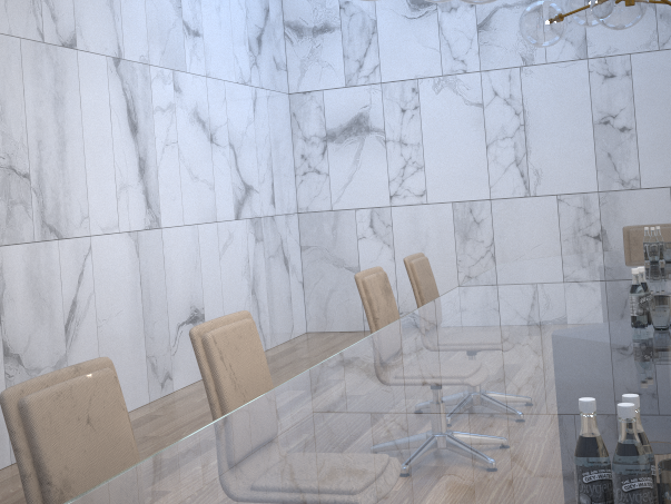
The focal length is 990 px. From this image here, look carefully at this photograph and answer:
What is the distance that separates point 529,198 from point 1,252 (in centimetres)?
548

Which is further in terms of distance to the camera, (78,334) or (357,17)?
(357,17)

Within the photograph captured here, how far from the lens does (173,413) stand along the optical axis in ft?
22.2

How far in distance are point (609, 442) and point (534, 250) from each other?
759cm

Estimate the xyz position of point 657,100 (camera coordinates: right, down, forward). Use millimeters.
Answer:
(2934, -1388, 9128)

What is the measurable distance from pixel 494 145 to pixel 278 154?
2124 millimetres

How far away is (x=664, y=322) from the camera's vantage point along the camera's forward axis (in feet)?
11.6

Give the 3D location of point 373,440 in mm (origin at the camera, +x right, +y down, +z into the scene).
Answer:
(84, 421, 2259)

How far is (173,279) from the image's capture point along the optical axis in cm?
759

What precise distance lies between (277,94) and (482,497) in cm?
841

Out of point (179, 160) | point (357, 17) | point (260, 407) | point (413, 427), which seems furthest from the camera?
point (357, 17)

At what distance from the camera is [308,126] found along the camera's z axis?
33.4 feet

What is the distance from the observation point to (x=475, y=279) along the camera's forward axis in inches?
234

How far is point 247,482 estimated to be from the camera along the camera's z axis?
198 centimetres

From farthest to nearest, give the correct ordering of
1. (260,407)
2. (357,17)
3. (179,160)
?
(357,17) > (179,160) > (260,407)

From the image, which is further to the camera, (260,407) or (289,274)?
(289,274)

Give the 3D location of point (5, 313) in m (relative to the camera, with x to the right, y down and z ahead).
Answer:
(-1.90, 0.35, 5.62)

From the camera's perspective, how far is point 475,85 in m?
9.63

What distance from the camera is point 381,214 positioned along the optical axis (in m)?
10.0

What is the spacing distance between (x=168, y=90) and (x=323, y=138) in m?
2.76

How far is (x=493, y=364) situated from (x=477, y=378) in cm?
23

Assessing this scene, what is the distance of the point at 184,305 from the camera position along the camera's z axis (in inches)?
305

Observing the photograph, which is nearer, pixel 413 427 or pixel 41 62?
pixel 413 427
